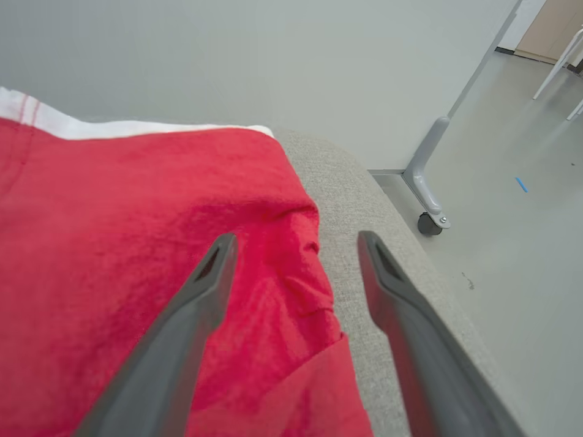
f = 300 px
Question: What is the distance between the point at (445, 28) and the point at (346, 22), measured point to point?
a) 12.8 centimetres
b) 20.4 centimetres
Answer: b) 20.4 centimetres

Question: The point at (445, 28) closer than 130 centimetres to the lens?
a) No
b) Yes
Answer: b) Yes

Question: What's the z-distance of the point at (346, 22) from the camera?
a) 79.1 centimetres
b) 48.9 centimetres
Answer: b) 48.9 centimetres

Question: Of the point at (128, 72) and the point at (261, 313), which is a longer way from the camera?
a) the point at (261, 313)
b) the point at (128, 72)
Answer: b) the point at (128, 72)

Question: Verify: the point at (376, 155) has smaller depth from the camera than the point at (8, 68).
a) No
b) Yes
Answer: a) No

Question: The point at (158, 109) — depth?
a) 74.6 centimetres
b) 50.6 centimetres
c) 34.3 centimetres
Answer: b) 50.6 centimetres

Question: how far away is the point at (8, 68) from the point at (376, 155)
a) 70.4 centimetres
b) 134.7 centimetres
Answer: a) 70.4 centimetres

